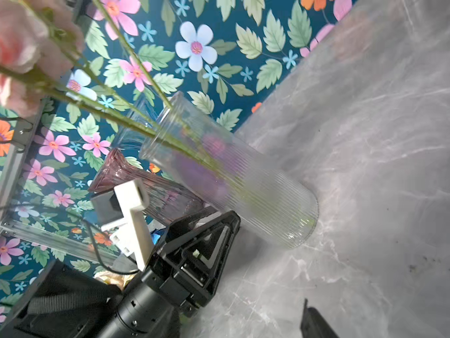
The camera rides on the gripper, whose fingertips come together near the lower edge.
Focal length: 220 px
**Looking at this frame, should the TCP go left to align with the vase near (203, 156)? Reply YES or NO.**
YES

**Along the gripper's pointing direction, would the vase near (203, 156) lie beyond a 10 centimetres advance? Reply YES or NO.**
YES

